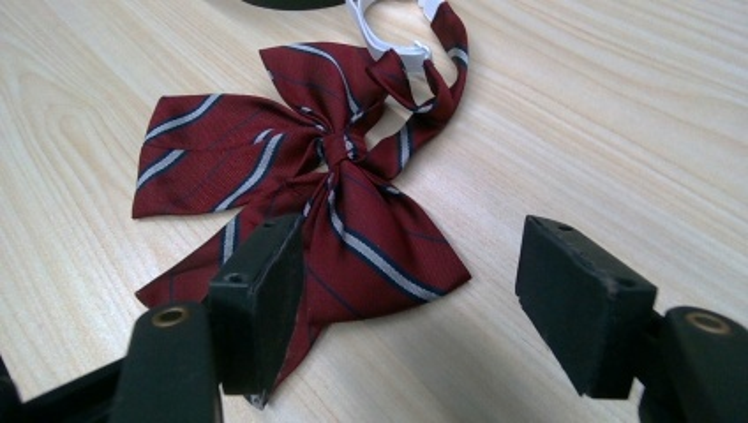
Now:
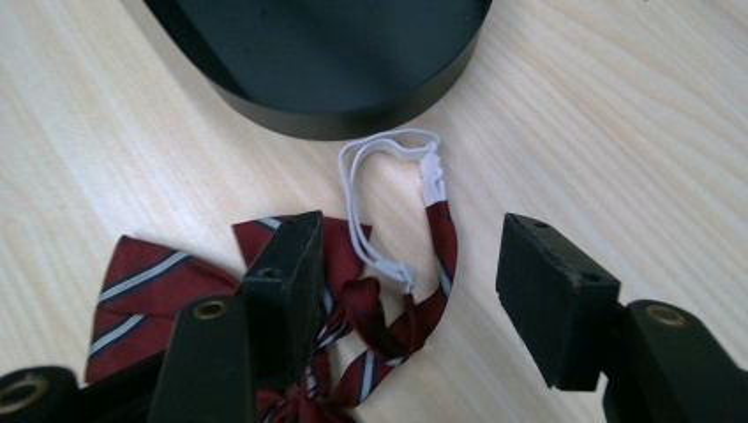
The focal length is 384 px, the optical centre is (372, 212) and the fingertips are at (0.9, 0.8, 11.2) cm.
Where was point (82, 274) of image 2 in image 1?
[128, 140]
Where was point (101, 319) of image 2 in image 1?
[147, 154]
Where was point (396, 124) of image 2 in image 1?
out of view
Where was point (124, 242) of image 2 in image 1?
[163, 101]
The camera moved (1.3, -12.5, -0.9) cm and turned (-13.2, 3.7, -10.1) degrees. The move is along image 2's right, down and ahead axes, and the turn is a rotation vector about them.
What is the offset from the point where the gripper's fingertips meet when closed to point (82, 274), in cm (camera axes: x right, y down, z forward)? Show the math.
In image 1: (128, 140)
Lens distortion: small
With the camera's turn undone = (128, 140) rotated by (13.2, -3.7, 10.1) degrees = (94, -15)
Parallax in y = -15 − 274 = -289 px
Pixels from centre = -15 − 212 = -227 px
Depth = (focal length × move down − pixels from centre × move ahead) / parallax = (384 × (-12.5) − (-227) × (-0.9)) / (-289) = (-4800 − 204.3) / (-289) = -5004.3 / (-289) = 17.3 cm
Right of the camera = (x − centre x) × depth / focal length = (82 − 372) × 17.3 / 384 = -13.1 cm
Down from the camera = (y − centre y) × depth / focal length = (274 − 212) × 17.3 / 384 = 2.8 cm
Offset = (right, down, depth) − fingertips = (-13.1, 2.8, 17.3) − (0.9, 0.8, 11.2) = (-14.0, 2.0, 6.1) cm
Between the fingers? no
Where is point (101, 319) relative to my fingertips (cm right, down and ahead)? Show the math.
In image 1: (147, 154)
Lens distortion: small
With the camera's turn undone = (147, 154) rotated by (13.2, -3.7, 10.1) degrees = (116, 7)
Parallax in y = 7 − 319 = -312 px
Pixels from centre = 7 − 212 = -205 px
Depth = (focal length × move down − pixels from centre × move ahead) / parallax = (384 × (-12.5) − (-205) × (-0.9)) / (-312) = (-4800 − 184.5) / (-312) = -4984.5 / (-312) = 16.0 cm
Right of the camera = (x − centre x) × depth / focal length = (101 − 372) × 16.0 / 384 = -11.3 cm
Down from the camera = (y − centre y) × depth / focal length = (319 − 212) × 16.0 / 384 = 4.5 cm
Offset = (right, down, depth) − fingertips = (-11.3, 4.5, 16.0) − (0.9, 0.8, 11.2) = (-12.2, 3.7, 4.8) cm
Between the fingers? no
